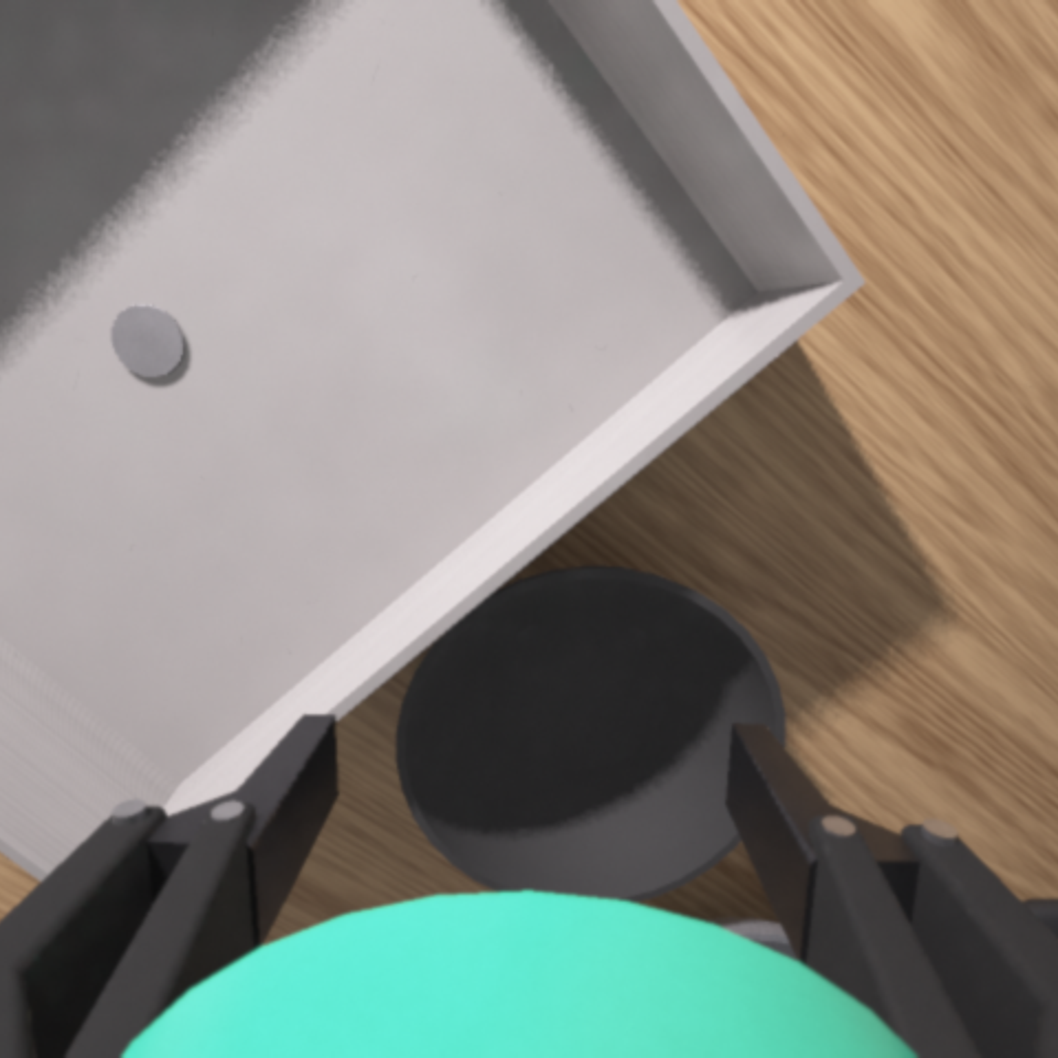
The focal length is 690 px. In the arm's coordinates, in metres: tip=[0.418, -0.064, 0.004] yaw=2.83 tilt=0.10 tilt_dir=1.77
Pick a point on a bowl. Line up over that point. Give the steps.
Bowl: pixel (583, 735)
Going straight down, the gripper lands at: (521, 601)
Error right in the image ~ 0.024 m
Error up in the image ~ -0.058 m
Image right, in the arm's axes = (cos(yaw), sin(yaw)) = (cos(2.83), sin(2.83)) = (-0.952, 0.307)
Image up, in the arm's axes = (-sin(yaw), cos(yaw)) = (-0.307, -0.952)
Move = error right * image right + error up * image up = 0.024 * (-0.952, 0.307) + (-0.058) * (-0.307, -0.952) = (-0.005, 0.063) m
Goal = tip + move = (0.418, -0.064) + (-0.005, 0.063) = (0.413, -0.001) m
Distance to move = sqrt((-0.005)**2 + 0.063**2) = 0.063 m
Lined up to begin with (within 0.02 m)? 0.063 >= 0.02, so no
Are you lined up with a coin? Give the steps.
Coin: pixel (148, 340)
Going straight down, the gripper lands at: (521, 601)
Error right in the image ~ -0.115 m
Error up in the image ~ 0.081 m
Image right, in the arm's axes = (cos(yaw), sin(yaw)) = (cos(2.83), sin(2.83)) = (-0.952, 0.307)
Image up, in the arm's axes = (-sin(yaw), cos(yaw)) = (-0.307, -0.952)
Move = error right * image right + error up * image up = -0.115 * (-0.952, 0.307) + 0.081 * (-0.307, -0.952) = (0.085, -0.112) m
Goal = tip + move = (0.418, -0.064) + (0.085, -0.112) = (0.503, -0.176) m
Distance to move = sqrt(0.085**2 + (-0.112)**2) = 0.141 m
Lined up (within 0.02 m)? 0.141 >= 0.02, so no
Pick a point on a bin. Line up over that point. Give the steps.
Bin: pixel (331, 400)
Going straight down, the gripper lands at: (521, 601)
Error right in the image ~ -0.061 m
Error up in the image ~ 0.063 m
Image right, in the arm's axes = (cos(yaw), sin(yaw)) = (cos(2.83), sin(2.83)) = (-0.952, 0.307)
Image up, in the arm's axes = (-sin(yaw), cos(yaw)) = (-0.307, -0.952)
Move = error right * image right + error up * image up = -0.061 * (-0.952, 0.307) + 0.063 * (-0.307, -0.952) = (0.039, -0.079) m
Goal = tip + move = (0.418, -0.064) + (0.039, -0.079) = (0.457, -0.143) m
Distance to move = sqrt(0.039**2 + (-0.079)**2) = 0.088 m
Lined up to begin with (within 0.02 m)? 0.088 >= 0.02, so no
